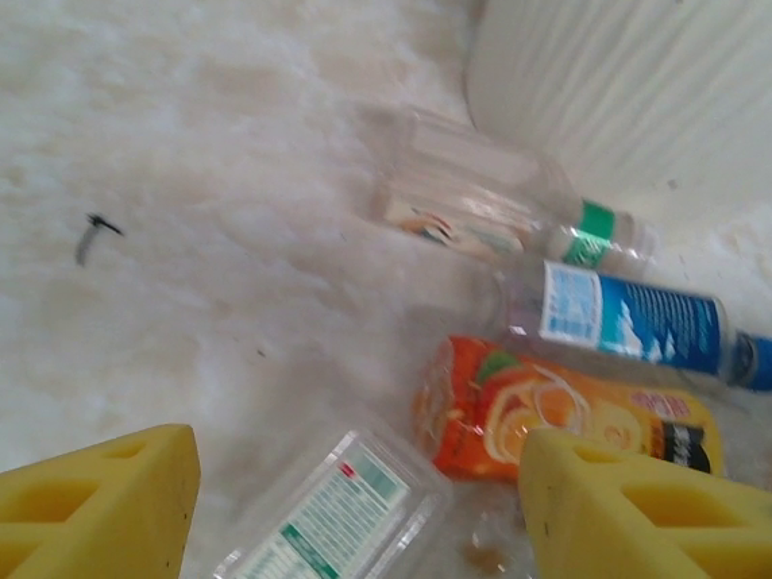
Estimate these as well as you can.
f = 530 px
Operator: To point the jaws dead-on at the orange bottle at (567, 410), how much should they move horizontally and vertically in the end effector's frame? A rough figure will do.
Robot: It's 4 in right and 3 in down in the gripper's frame.
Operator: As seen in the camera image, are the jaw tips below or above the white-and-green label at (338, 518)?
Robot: The jaw tips appear above the white-and-green label at (338, 518) in the camera image.
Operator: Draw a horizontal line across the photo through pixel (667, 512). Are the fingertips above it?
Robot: Yes.
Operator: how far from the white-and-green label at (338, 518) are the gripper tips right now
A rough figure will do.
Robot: About 5 in straight-line.
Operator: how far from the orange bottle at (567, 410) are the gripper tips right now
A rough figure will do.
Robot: About 6 in straight-line.
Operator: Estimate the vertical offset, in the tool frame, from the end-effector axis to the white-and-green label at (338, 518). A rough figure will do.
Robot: It's 4 in down.
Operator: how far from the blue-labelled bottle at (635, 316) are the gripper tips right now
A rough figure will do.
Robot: About 8 in straight-line.
